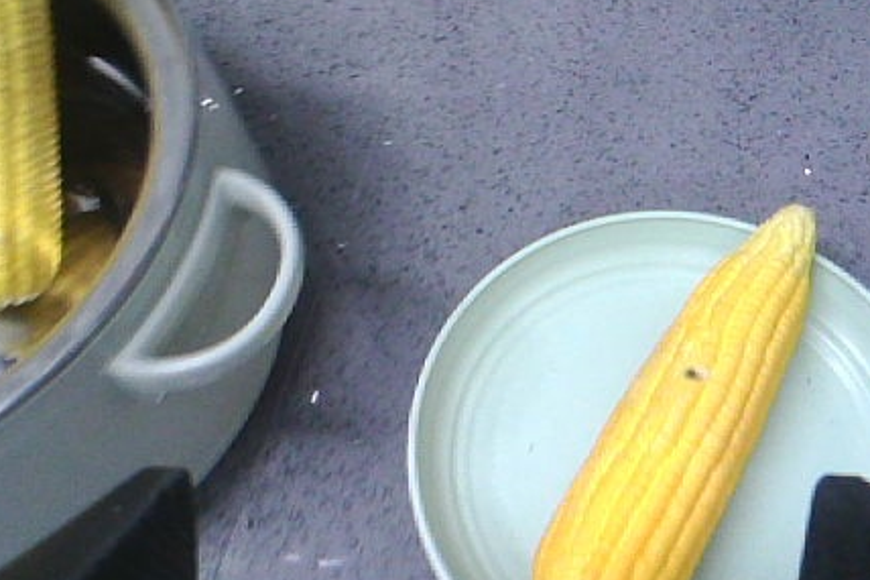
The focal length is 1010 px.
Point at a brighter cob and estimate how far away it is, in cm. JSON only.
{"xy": [618, 554], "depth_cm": 32.3}
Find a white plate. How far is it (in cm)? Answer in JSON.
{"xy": [533, 361], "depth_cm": 39.9}
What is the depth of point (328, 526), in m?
0.380
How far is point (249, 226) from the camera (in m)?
0.322
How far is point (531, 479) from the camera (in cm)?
38.0
